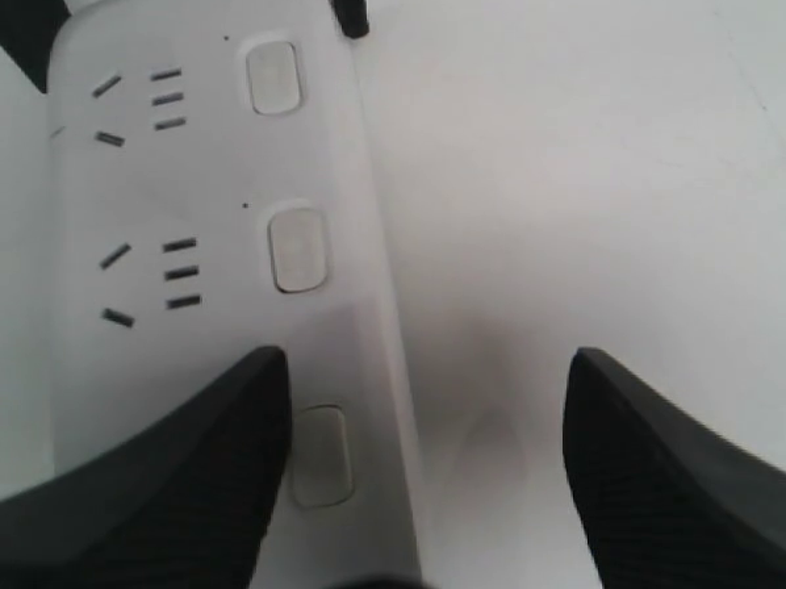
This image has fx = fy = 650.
Aligning the TCP with the switch requires a shift to the left.
From the lens, the switch is about 4.8 in away.
